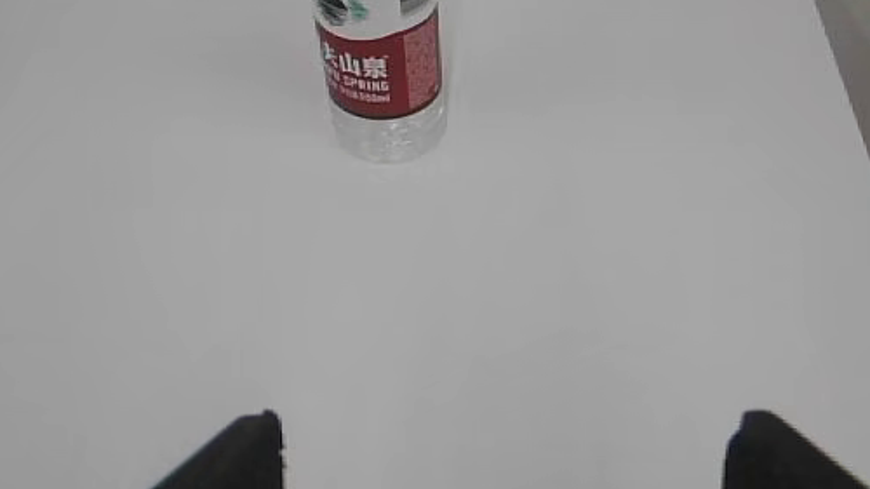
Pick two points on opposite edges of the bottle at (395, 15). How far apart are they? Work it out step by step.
Real span ~ 6.2 cm
Edges: (313, 21), (440, 12)
Apparent span = sqrt((440 - 313)**2 + (21 - 12)**2) = 127 px
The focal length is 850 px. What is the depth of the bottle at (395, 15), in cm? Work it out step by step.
Depth = focal length * real span / apparent span = 850 * 6.2 / 127 = 41.5 cm
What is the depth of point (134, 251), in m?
0.43
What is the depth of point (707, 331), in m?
0.41
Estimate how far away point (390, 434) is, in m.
0.38
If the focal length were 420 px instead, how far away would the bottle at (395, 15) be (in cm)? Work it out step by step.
Depth = focal length * real span / apparent span = 420 * 6.2 / 127 = 20.5 cm
